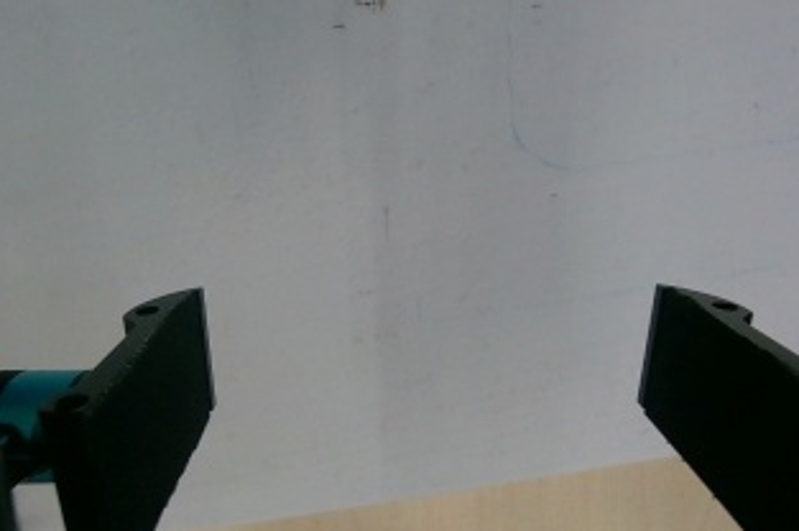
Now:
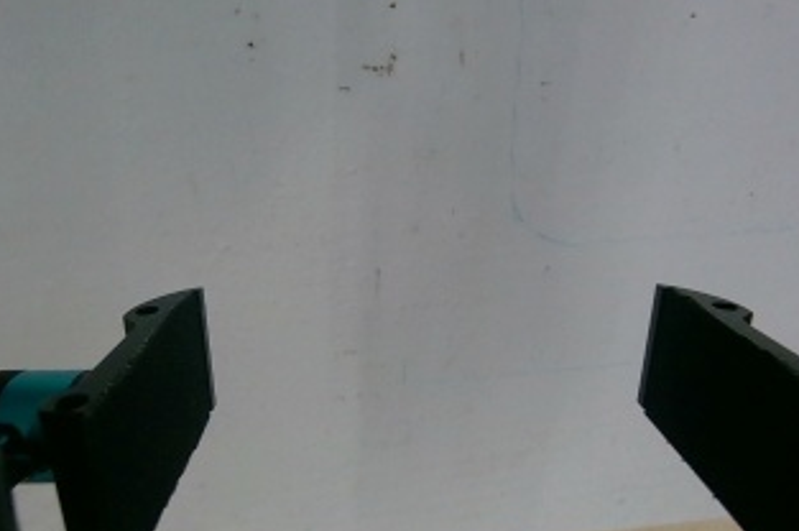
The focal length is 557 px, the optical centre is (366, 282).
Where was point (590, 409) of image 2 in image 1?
[607, 338]
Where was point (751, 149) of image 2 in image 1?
[752, 58]
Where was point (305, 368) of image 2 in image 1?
[322, 312]
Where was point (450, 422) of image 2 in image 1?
[468, 358]
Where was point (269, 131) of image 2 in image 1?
[269, 75]
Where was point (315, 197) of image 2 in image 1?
[319, 139]
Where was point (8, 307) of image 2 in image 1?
[34, 268]
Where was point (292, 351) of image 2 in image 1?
[308, 295]
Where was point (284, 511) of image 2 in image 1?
[313, 458]
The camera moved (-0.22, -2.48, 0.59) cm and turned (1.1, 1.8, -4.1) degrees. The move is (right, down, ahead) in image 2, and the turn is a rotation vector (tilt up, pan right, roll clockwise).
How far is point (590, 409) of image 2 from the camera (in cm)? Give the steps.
Same point in image 1: (607, 338)
Lens distortion: small
Corrected for the turn = (607, 338) rotated by (-1.1, -1.8, 4.1) degrees = (582, 364)
Parallax in y = 364 - 409 = -45 px
Pixels from centre = 364 - 282 = 82 px
Depth = (focal length × move down - pixels from centre × move ahead) / parallax = (557 × (-2.48) - 82 × 0.59) / (-45) = (-1381.36 - 48.38) / (-45) = -1429.74 / (-45) = 31.8 cm
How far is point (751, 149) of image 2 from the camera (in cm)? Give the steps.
Same point in image 1: (752, 58)
Lens distortion: small
Corrected for the turn = (752, 58) rotated by (-1.1, -1.8, 4.1) degrees = (738, 102)
Parallax in y = 102 - 149 = -47 px
Pixels from centre = 102 - 282 = -180 px
Depth = (focal length × move down - pixels from centre × move ahead) / parallax = (557 × (-2.48) - (-180) × 0.59) / (-47) = (-1381.36 - (-106.2)) / (-47) = -1275.16 / (-47) = 27.1 cm
